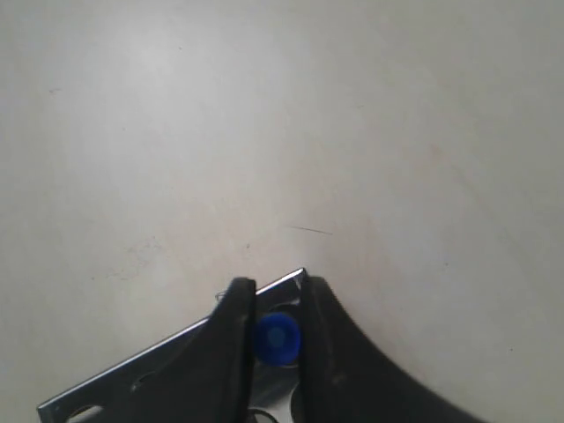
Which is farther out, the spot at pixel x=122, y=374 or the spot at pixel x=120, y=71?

the spot at pixel x=120, y=71

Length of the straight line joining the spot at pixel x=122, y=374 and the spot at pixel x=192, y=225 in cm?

11.0 cm

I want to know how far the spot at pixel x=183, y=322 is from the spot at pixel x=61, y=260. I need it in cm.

8.3 cm

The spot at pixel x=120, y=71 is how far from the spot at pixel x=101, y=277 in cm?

13.1 cm

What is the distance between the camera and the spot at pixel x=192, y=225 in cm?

25.4 cm

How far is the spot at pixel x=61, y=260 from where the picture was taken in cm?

25.7 cm

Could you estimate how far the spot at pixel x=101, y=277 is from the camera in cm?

25.2 cm

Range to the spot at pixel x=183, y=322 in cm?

24.1 cm

